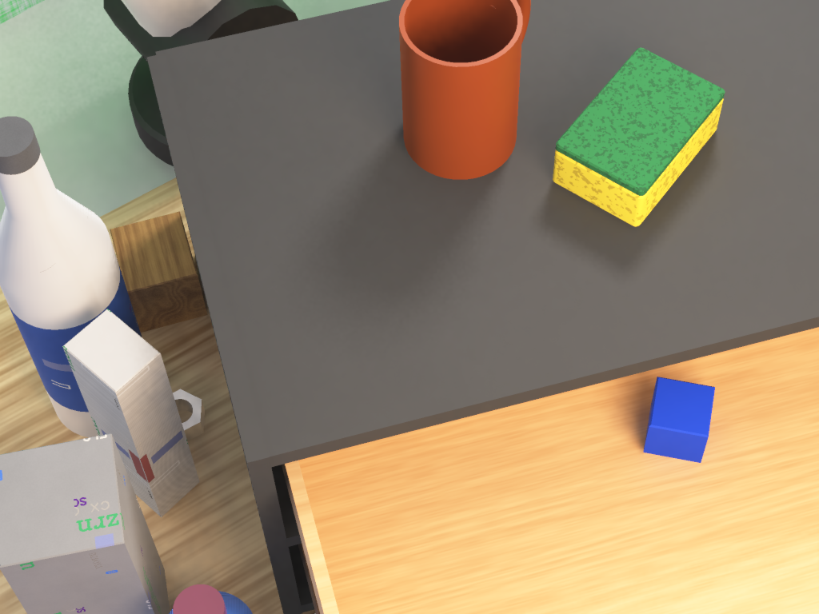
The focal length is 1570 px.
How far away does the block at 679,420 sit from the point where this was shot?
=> The block at 679,420 has a depth from the camera of 37.5 inches.
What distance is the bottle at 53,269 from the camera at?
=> The bottle at 53,269 appears at a camera distance of 38.2 inches.
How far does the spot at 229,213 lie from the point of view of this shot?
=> The camera is separated from the spot at 229,213 by 37.7 inches.
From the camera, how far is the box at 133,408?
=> The distance from the camera to the box at 133,408 is 38.6 inches.
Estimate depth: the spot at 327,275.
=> The spot at 327,275 sits 36.7 inches from the camera.
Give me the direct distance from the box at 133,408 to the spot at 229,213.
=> Going straight from the box at 133,408 to the spot at 229,213 covers 5.4 inches.
